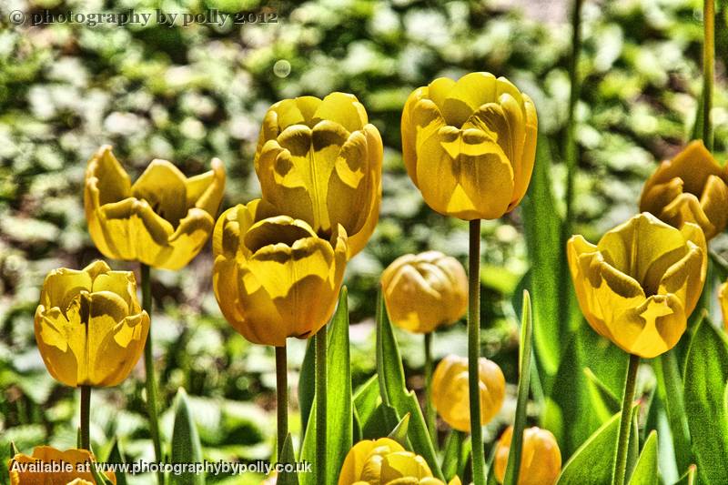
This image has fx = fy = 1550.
Camera-to-point <108, 186> range (m)? Digits only.
Answer: 0.815
Taking 0.45 m as the threshold, is the cup-shaped flower head near <322, 164> beyond it from the camera?
Answer: Yes.
Distance of the green leaf near <547, 263> from camera < 1 m?
Answer: Yes.
Along the viewing direction, how far away is the tulip stem near <281, 398> (m)? Digits only.
Answer: 0.665
Tell me the distance from the viewpoint to the tulip petal near <464, 174>. (Unit: m) Digits only.
Answer: 0.681
Tell me the distance from the camera to point <706, 355>. (Unit: m) Digits only.
Answer: 0.767
